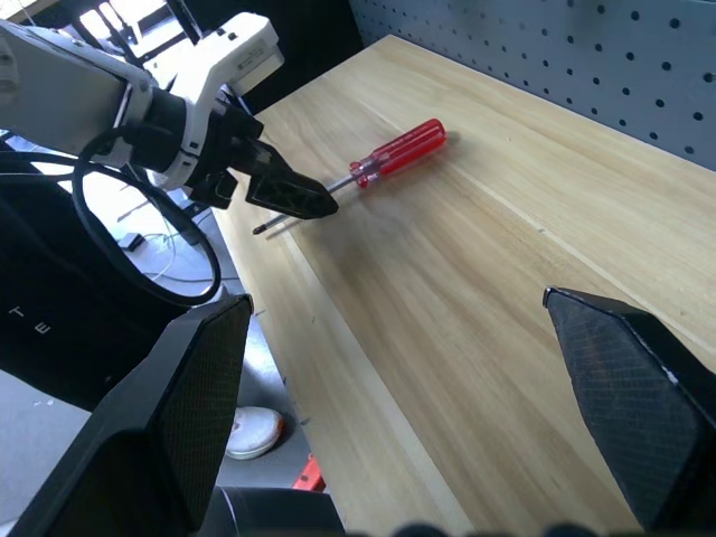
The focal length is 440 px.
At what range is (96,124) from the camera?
0.235 m

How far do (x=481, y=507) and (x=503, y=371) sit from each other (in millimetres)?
67

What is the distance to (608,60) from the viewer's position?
0.281 m

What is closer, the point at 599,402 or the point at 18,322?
the point at 599,402

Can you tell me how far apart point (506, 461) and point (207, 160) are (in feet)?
0.779

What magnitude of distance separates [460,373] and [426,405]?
0.025m

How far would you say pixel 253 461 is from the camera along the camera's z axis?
3.141 feet

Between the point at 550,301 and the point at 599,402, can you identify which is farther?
the point at 550,301

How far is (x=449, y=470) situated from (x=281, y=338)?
5.56 inches

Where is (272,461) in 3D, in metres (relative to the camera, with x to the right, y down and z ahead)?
(-0.170, 0.409, 0.944)

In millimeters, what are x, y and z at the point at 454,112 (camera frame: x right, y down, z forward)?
(91, -140, 389)

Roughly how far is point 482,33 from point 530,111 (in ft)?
0.288

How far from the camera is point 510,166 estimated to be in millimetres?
323

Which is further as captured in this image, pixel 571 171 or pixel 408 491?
pixel 571 171

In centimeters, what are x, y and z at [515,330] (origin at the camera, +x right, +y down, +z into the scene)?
(9.0, 3.3, 24.3)

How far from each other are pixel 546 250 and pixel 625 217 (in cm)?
4.9

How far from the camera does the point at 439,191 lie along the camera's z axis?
333mm

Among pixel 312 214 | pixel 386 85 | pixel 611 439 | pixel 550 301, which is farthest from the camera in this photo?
pixel 386 85

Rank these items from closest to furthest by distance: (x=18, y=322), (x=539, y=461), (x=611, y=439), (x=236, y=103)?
1. (x=611, y=439)
2. (x=539, y=461)
3. (x=236, y=103)
4. (x=18, y=322)

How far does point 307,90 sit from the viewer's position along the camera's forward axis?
52.5 cm

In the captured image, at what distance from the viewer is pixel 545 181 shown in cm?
30.1

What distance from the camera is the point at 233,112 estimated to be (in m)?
0.280

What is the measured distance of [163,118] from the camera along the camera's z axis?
25.1 centimetres
